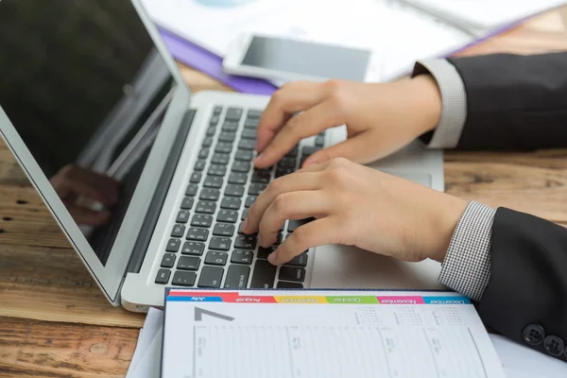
What depth would a depth sensor at the camera report for the laptop keyboard in m? Format: JSON
Answer:
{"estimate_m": 1.33}
Tell me how far into the scene the spot at (544, 263) sits, measured from the camera. Give it in m. Format: JSON
Answer:
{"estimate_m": 1.17}
Looking at this photo, what's the depth of the spot at (184, 106) in m? Format: JSON
Answer:
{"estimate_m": 1.51}
the depth at the spot at (325, 178) in m? Format: JSON
Answer:
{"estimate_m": 1.26}
what is distance of the spot at (325, 197) to the camera
Give it in m. Format: JSON
Answer:
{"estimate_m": 1.23}
what is distance between the spot at (325, 197) and the laptop keyboard at (227, 210)
Give it in m. Format: JSON
Answer:
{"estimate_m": 0.17}
Estimate the distance that separates the spot at (544, 263) and the spot at (325, 178). Give it in m. Format: JSON
Answer:
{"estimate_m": 0.31}
